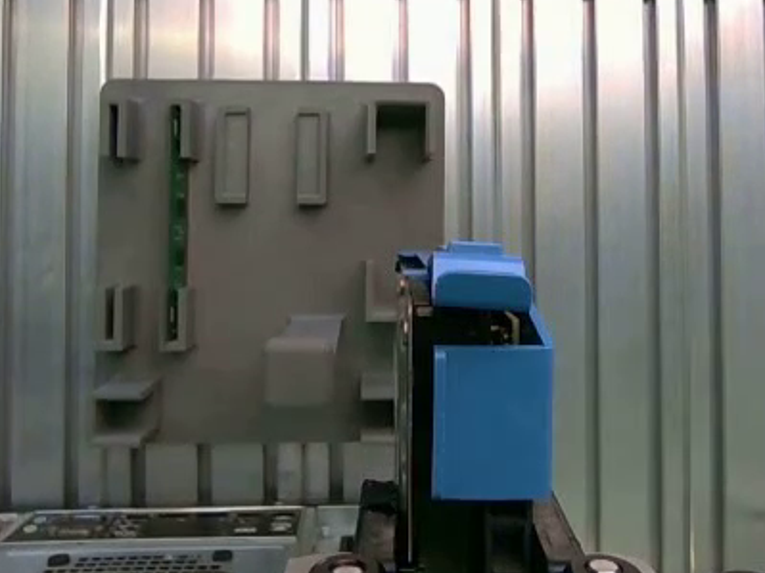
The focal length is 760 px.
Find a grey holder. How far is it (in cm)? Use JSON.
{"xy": [263, 202], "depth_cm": 45.1}
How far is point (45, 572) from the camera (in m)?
0.36
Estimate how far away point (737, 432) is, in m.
0.47
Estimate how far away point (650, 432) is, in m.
0.47
